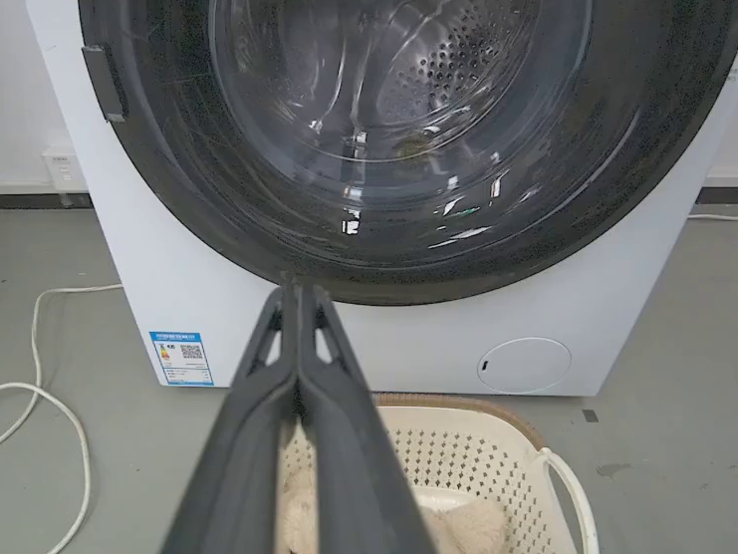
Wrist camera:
* **farther from lens, point (304, 221) or point (64, 144):** point (64, 144)
* **3D dist point (3, 128) to point (701, 503):** 1.41 meters
* **how much farther point (3, 128) is than point (155, 461):** 0.38 meters
* **point (701, 503) distance from viewpoint:** 0.61 meters
* **sensor-to-point (15, 443) distance:** 0.63 meters
* **depth to point (586, 177):** 0.43 meters
